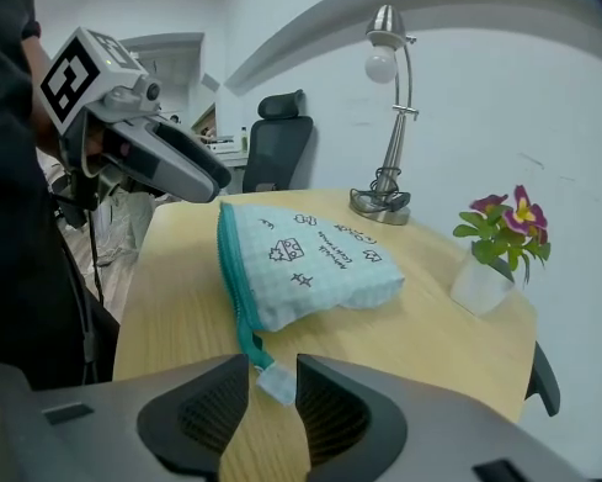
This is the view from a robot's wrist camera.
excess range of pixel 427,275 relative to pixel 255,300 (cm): 12.3
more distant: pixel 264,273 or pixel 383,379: pixel 264,273
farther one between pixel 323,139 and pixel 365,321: pixel 323,139
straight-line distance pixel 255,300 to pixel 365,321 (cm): 11.1
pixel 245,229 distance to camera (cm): 16.9
